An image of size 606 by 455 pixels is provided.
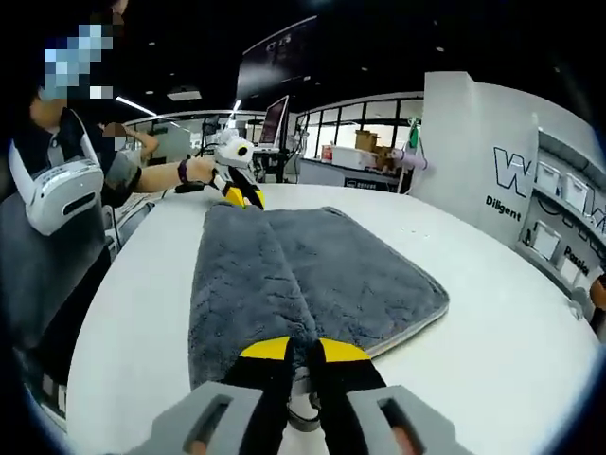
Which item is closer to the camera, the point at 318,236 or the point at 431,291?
the point at 431,291

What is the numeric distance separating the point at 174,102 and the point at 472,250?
693.3cm

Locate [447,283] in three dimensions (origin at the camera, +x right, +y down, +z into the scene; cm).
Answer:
(22.5, 6.4, 25.2)

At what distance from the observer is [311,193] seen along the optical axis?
2.105ft

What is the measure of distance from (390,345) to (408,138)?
260.2cm

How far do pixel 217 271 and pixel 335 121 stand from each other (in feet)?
19.06

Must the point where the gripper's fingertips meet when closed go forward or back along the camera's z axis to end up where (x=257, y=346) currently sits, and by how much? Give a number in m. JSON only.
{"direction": "back", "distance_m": 0.037}

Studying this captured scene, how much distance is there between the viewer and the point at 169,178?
1.358 ft

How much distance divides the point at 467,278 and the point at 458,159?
248.9cm

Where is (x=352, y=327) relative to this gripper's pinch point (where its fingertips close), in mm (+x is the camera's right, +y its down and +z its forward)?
(28, 14, 24)

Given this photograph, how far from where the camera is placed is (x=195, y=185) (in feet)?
1.77

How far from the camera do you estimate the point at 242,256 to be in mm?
195

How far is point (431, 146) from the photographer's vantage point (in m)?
2.05

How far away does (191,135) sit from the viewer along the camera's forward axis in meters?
5.14

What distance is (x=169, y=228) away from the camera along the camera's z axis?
0.30 meters

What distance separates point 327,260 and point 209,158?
376 mm

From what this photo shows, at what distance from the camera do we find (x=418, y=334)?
16.5 cm

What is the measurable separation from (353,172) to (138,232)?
7.219ft

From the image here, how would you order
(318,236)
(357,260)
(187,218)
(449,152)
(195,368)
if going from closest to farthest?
1. (195,368)
2. (357,260)
3. (318,236)
4. (187,218)
5. (449,152)

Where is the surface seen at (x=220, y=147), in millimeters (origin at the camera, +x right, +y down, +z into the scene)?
(-190, -216, 380)

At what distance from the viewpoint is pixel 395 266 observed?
0.24m

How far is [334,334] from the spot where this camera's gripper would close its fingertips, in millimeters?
25

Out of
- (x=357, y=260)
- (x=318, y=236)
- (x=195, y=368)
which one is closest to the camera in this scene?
(x=195, y=368)

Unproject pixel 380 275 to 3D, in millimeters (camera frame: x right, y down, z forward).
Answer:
(89, 38, 223)

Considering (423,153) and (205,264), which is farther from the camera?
(423,153)

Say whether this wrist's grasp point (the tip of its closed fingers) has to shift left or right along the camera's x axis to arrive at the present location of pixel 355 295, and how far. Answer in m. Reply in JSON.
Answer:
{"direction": "right", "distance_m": 0.038}

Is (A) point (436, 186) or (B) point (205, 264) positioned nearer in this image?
(B) point (205, 264)
